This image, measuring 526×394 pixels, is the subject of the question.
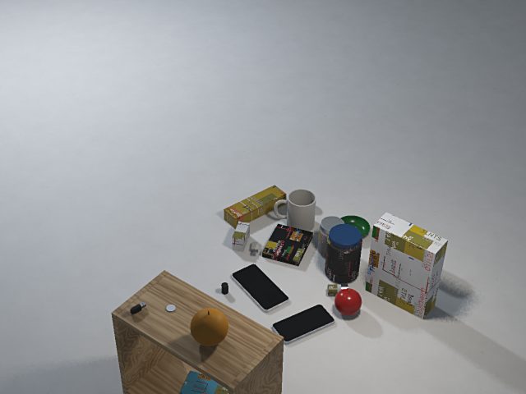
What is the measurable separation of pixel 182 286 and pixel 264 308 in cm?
34.0

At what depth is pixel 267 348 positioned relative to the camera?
1537 millimetres

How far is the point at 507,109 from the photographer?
269.2 cm

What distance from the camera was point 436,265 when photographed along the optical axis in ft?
6.069

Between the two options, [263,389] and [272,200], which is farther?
[272,200]

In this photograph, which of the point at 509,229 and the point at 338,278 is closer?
the point at 338,278

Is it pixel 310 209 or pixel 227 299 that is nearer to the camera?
pixel 227 299

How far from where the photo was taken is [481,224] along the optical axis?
2.220 metres

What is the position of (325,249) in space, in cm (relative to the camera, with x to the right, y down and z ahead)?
(16.2, 13.4, 208.2)

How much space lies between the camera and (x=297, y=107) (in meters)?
2.688

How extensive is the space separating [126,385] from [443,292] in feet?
2.651

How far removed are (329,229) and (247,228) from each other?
0.730 ft

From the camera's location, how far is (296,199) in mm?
2199

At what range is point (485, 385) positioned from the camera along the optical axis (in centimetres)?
178.3

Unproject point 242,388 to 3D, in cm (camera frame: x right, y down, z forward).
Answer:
(-3.7, 35.4, 149.4)

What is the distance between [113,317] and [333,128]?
1202mm

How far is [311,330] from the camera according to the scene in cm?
189.4
